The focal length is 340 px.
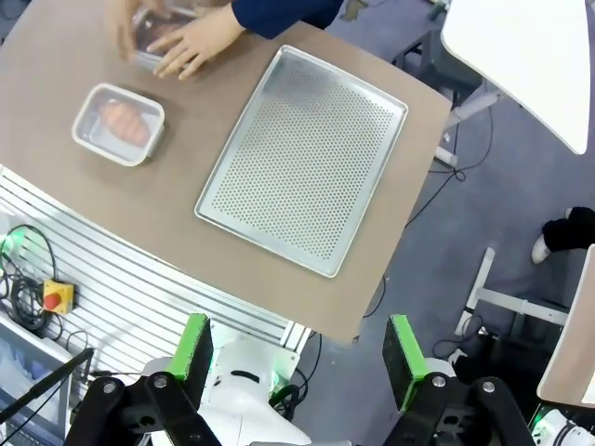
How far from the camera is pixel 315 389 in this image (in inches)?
62.14

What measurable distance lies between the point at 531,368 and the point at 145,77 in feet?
6.912

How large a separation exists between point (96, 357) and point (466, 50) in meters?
1.266

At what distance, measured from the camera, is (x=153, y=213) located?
2.071 feet

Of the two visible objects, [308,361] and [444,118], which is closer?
[444,118]

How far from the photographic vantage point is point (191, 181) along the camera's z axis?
0.639 metres

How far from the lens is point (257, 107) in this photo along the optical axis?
0.651 metres

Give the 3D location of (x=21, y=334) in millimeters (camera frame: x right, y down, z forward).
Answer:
(-752, 284, 657)

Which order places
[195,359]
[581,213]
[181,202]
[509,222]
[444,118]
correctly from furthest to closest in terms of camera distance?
[509,222] > [581,213] > [444,118] > [181,202] > [195,359]

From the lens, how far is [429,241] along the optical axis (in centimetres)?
162.9

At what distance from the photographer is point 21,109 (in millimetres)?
587

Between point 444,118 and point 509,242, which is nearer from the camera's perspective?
point 444,118

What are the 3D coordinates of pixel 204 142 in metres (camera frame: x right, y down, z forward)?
(-0.189, -0.174, 0.641)

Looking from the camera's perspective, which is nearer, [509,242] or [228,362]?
[228,362]

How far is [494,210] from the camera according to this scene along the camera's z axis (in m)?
1.668

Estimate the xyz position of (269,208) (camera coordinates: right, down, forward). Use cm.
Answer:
(-5.7, -4.1, 65.5)

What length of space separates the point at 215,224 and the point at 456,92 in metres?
1.232

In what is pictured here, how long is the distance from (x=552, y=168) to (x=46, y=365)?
2.664 metres

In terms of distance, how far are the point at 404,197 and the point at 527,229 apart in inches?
60.34

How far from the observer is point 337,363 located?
5.216ft

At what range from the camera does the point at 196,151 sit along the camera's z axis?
2.100ft

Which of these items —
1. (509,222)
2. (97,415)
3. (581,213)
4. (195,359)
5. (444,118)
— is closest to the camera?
(97,415)

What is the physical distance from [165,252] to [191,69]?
36.4cm
